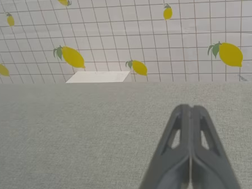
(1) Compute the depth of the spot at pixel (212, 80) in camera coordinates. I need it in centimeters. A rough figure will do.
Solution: Roughly 97 cm.
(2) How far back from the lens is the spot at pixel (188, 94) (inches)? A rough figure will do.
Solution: Roughly 17 in.
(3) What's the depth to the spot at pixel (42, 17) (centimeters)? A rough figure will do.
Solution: Roughly 107 cm.
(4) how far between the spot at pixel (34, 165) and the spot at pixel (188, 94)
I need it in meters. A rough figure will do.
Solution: Roughly 0.23 m.
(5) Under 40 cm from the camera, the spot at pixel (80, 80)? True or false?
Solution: False.
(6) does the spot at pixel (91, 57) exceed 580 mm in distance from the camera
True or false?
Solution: True.
